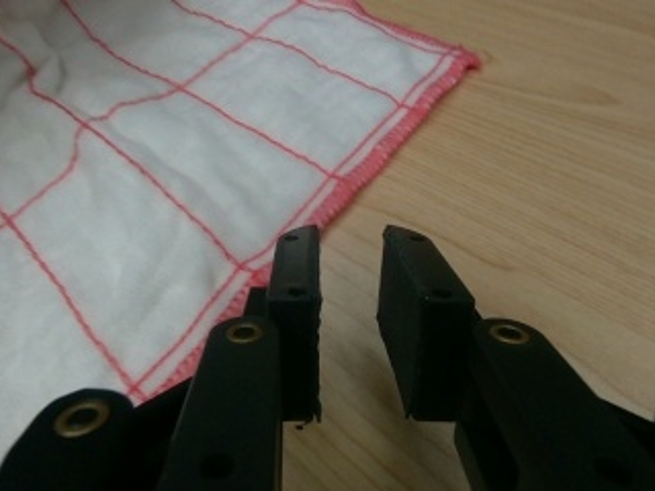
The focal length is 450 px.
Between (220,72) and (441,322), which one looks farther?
(220,72)

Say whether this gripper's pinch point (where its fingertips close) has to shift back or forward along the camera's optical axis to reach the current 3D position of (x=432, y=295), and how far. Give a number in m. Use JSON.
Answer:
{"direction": "back", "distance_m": 0.040}

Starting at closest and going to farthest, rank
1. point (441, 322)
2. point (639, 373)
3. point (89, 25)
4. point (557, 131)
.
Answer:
point (441, 322), point (639, 373), point (557, 131), point (89, 25)

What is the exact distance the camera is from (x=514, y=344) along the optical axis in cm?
6.6

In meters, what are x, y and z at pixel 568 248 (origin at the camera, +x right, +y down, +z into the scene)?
(0.075, 0.001, 0.143)

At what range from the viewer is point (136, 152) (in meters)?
0.167

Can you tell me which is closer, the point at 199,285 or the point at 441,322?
the point at 441,322

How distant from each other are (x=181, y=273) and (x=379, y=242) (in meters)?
0.064

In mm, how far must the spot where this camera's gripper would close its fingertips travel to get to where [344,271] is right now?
27

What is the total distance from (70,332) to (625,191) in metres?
0.185

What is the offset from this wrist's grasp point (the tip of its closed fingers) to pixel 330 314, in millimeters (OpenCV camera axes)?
(-3, 14, 19)

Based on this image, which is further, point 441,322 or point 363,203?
point 363,203

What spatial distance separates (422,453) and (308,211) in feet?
0.266

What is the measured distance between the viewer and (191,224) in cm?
15.0

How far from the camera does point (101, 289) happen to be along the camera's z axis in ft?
0.450

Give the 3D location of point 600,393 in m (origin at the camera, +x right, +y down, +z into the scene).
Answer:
(0.071, 0.039, 0.119)

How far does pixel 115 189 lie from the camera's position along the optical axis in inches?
6.22

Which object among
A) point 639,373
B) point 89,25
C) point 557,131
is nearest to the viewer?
point 639,373

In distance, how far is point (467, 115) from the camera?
0.176 metres

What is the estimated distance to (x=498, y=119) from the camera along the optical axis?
0.175m

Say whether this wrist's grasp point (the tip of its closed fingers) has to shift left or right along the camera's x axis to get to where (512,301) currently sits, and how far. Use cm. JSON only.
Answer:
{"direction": "right", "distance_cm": 5.1}

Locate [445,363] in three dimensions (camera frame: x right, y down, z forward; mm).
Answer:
(19, 19, 74)

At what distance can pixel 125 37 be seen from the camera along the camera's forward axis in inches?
8.33

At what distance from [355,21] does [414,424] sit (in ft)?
0.599

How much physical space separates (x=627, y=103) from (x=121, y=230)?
0.643ft

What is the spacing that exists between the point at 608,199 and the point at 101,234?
17.2 centimetres

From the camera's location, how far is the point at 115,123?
0.176 metres
